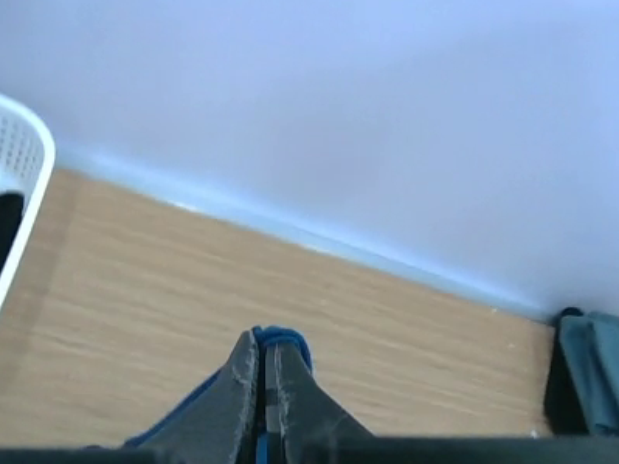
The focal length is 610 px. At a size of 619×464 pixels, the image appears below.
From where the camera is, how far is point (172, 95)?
65.0 cm

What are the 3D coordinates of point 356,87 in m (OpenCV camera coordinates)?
(0.047, -0.146, 0.635)

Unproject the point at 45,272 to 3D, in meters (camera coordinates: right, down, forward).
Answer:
(-0.270, 0.041, 0.608)

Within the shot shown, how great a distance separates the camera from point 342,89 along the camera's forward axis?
25.10 inches

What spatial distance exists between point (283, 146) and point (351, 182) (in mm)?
97

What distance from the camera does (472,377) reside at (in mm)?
773

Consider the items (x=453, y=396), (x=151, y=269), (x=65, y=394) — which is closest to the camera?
(x=65, y=394)

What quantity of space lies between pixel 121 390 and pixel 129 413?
0.080 feet

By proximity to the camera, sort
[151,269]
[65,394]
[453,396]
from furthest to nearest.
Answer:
1. [453,396]
2. [151,269]
3. [65,394]

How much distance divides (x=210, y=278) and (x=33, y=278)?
0.621 feet

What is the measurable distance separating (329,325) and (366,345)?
0.171 ft

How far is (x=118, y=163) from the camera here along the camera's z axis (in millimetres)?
722

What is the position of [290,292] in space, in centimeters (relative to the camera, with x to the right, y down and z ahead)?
(-2.3, 7.3, 73.0)

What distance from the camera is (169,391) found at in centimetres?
59.2

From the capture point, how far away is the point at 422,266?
84.9cm

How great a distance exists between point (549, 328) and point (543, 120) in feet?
1.20

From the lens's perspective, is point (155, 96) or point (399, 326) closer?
point (155, 96)

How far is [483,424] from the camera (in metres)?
0.74

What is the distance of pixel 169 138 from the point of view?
69.8cm

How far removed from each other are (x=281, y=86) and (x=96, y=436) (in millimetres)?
388

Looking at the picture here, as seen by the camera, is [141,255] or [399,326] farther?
[399,326]

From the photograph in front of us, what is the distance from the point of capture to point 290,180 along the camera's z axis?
740mm
